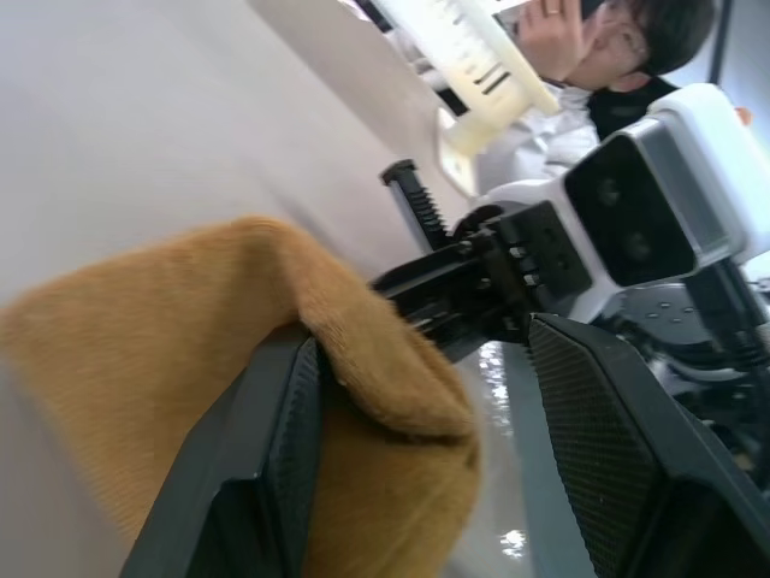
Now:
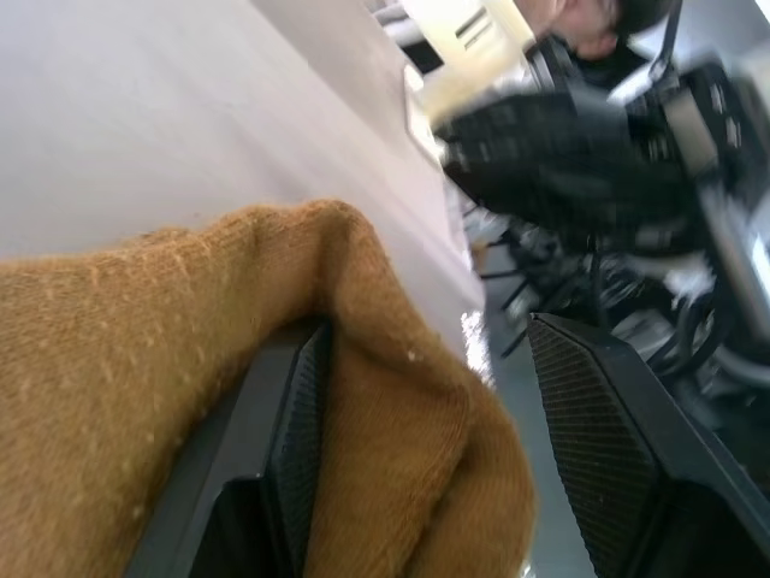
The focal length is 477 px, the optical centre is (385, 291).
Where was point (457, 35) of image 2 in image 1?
[476, 83]
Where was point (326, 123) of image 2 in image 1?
[364, 159]
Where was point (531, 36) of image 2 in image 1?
[543, 84]
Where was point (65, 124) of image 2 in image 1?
[182, 161]
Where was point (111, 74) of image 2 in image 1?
[208, 125]
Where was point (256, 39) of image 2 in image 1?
[309, 92]
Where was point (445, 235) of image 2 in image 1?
hidden
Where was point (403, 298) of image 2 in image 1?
moved
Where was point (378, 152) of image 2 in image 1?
hidden
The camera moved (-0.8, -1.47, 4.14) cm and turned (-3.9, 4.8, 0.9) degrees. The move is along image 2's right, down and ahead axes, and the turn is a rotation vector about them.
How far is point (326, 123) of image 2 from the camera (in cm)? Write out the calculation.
Same point in image 1: (364, 159)
Lens distortion: small
Corrected for the turn = (364, 159) rotated by (3.9, -4.8, -0.9) degrees = (320, 123)
Shift in x = 320 - 326 = -6 px, too small to triangulate
Depth by eye ≈ 23.9 cm
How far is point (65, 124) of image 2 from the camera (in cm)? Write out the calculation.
Same point in image 1: (182, 161)
Lens distortion: small
Corrected for the turn = (182, 161) rotated by (3.9, -4.8, -0.9) degrees = (125, 123)
Shift in x = 125 - 65 = 60 px
Pixels from centre = 125 - 385 = -260 px
Depth = (focal length · move right - pixels from centre · move ahead) / shift = (477 · (-0.8) - (-260) · 4.14) / 60 = (-381.6 - (-1076.4)) / 60 = 694.8 / 60 = 11.6 cm
